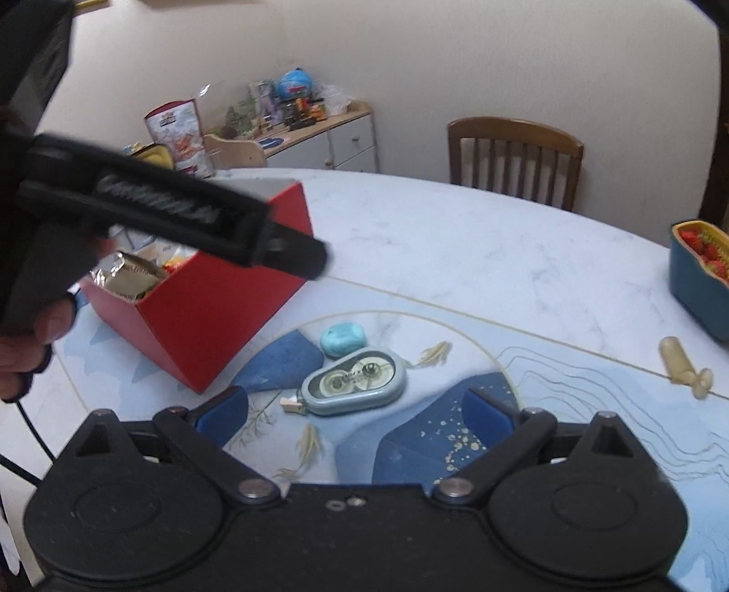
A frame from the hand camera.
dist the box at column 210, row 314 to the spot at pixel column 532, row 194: 110 cm
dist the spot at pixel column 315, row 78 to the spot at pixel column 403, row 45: 40 cm
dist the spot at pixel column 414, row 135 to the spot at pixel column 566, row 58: 65 cm
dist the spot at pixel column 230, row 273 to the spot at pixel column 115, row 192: 21 cm
